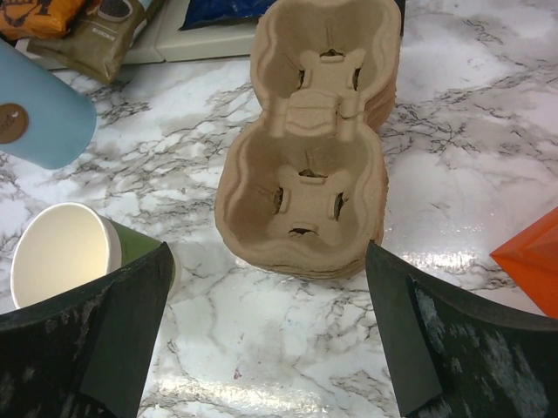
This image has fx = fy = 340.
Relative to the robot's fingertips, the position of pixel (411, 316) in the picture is lower.
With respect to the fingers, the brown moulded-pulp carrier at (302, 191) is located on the right.
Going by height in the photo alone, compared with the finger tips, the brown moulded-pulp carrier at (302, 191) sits higher.
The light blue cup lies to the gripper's left.
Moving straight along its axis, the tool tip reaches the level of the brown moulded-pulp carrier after 0.097 m.
